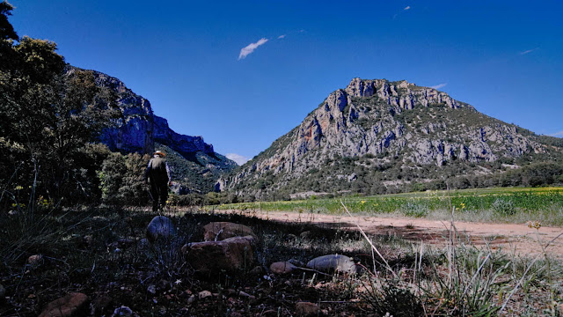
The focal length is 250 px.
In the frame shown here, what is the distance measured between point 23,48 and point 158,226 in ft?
53.9

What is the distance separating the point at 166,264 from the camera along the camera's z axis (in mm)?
2213

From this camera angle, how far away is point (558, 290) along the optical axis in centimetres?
197

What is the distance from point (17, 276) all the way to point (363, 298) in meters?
2.71

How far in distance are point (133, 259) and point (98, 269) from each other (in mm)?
361

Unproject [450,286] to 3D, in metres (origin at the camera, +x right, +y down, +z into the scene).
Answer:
(1.17, 0.88, 1.73)

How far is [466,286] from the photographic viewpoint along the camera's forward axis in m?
1.53

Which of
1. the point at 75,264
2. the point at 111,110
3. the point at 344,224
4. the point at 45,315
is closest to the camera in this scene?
the point at 45,315

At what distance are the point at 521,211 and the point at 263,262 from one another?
1223 centimetres

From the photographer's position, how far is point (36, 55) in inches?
518

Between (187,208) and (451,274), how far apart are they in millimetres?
8692

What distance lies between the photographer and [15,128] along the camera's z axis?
1414 centimetres

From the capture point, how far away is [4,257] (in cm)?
208

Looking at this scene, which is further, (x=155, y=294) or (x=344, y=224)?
(x=344, y=224)

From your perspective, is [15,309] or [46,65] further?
[46,65]

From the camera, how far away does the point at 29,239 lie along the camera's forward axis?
2404mm

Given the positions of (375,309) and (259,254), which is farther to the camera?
(259,254)

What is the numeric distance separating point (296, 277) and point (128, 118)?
78.2 metres

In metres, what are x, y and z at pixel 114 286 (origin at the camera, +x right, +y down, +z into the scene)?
(-1.31, 1.01, 1.97)

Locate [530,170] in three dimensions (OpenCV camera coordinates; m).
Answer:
(45.31, 2.16, 45.47)

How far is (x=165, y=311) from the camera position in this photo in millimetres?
1635

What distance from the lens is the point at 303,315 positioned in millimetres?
1685

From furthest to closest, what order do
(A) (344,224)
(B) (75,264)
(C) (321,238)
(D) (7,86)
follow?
(D) (7,86)
(A) (344,224)
(C) (321,238)
(B) (75,264)
